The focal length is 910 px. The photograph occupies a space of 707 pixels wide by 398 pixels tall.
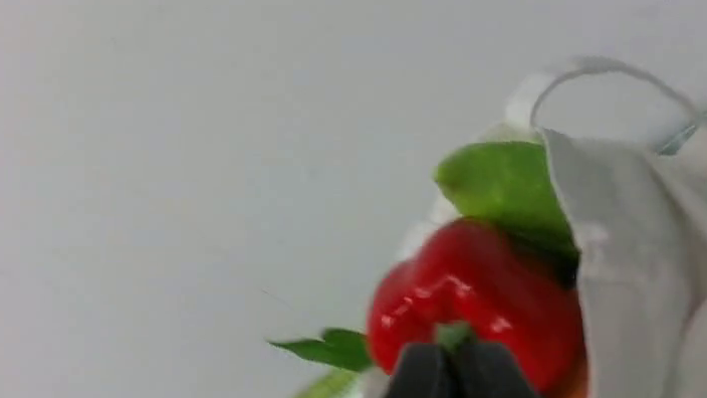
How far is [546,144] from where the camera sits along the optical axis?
403 mm

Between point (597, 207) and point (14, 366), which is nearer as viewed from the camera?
point (597, 207)

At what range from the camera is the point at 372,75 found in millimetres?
559

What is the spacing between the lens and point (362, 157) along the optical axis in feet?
1.936

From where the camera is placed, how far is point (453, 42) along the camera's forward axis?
0.549 m

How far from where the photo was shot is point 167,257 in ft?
2.068

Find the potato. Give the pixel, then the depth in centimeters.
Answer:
(573, 397), 36.0 centimeters

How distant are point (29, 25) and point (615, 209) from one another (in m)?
0.352

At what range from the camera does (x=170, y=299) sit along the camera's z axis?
2.131ft

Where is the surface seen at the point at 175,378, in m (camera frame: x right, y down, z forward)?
(-0.132, 0.133, 0.693)

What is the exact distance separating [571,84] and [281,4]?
0.622 feet

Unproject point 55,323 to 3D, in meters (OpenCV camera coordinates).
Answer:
(-0.208, 0.087, 0.658)

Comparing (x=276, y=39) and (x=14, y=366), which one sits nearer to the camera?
(x=276, y=39)

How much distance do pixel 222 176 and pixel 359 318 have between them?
0.505 ft

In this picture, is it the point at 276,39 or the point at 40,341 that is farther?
the point at 40,341

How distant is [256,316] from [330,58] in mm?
210

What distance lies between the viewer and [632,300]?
35.6cm

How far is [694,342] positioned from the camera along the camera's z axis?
35.6 centimetres
